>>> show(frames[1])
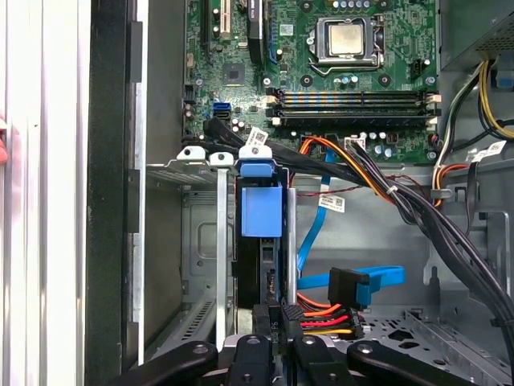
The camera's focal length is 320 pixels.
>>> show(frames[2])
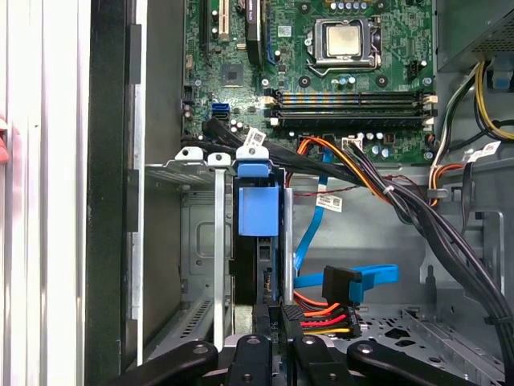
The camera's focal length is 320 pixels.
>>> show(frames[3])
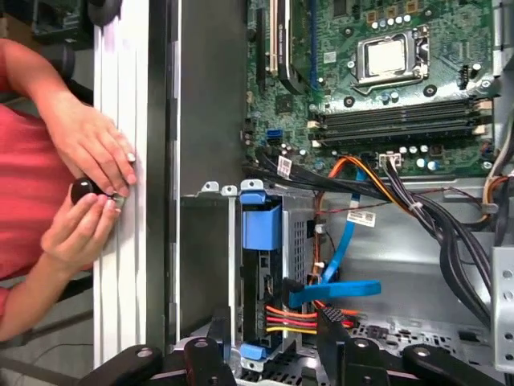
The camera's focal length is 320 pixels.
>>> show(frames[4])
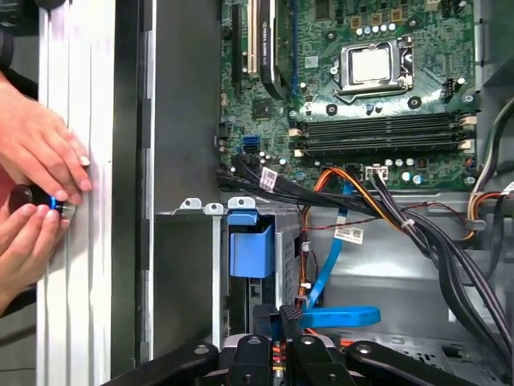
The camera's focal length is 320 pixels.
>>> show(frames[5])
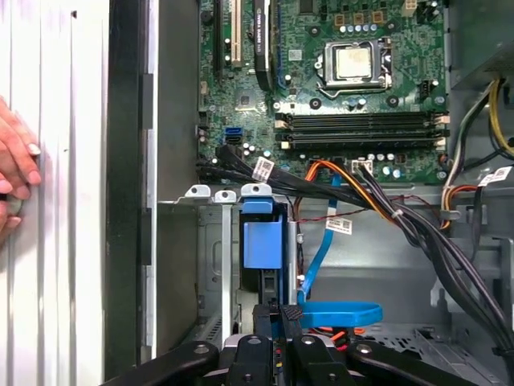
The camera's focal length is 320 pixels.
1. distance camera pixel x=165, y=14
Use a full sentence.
From where the picture was taken, pixel x=165, y=14 is about 20.4 cm away.
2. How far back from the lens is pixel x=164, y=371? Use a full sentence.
The camera is separated from pixel x=164, y=371 by 9.3 cm.
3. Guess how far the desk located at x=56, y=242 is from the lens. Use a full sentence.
In this image, the depth of the desk located at x=56, y=242 is roughly 37.1 cm.
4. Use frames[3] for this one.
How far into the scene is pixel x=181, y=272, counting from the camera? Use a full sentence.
Measured from the camera, pixel x=181, y=272 is 26.0 cm away.
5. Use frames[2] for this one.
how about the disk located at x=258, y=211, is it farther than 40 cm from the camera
no
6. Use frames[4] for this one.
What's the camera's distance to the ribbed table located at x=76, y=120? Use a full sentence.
The ribbed table located at x=76, y=120 is at a depth of 44.4 cm.
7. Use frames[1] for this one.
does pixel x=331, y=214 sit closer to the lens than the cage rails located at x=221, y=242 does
no
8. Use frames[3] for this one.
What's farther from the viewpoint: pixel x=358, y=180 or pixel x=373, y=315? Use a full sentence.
Between pixel x=358, y=180 and pixel x=373, y=315, the object deeper in the scene is pixel x=373, y=315.
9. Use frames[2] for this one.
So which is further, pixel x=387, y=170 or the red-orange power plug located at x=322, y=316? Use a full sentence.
Of the two, pixel x=387, y=170 and the red-orange power plug located at x=322, y=316, the farther is pixel x=387, y=170.
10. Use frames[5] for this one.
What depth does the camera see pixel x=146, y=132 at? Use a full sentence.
Pixel x=146, y=132 has a depth from the camera of 18.0 cm.
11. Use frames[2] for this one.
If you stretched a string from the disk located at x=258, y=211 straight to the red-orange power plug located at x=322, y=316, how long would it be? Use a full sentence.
Taking depth into account, the disk located at x=258, y=211 and the red-orange power plug located at x=322, y=316 are 6.7 cm apart.
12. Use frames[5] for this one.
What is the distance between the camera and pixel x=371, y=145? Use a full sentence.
Looking through the camera, pixel x=371, y=145 is about 29.9 cm away.
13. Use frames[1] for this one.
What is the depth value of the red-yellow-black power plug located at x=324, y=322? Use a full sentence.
The depth at the red-yellow-black power plug located at x=324, y=322 is 17.1 cm.
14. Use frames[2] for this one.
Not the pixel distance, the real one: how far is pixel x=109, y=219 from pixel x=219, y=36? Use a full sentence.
The real-world distance between pixel x=109, y=219 and pixel x=219, y=36 is approximately 23.1 cm.
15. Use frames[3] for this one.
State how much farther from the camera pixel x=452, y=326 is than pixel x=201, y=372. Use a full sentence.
The range offset of pixel x=452, y=326 beyond pixel x=201, y=372 is 21.0 cm.
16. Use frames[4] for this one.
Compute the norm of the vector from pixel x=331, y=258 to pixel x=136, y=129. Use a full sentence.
The distance separating pixel x=331, y=258 and pixel x=136, y=129 is roughly 18.2 cm.
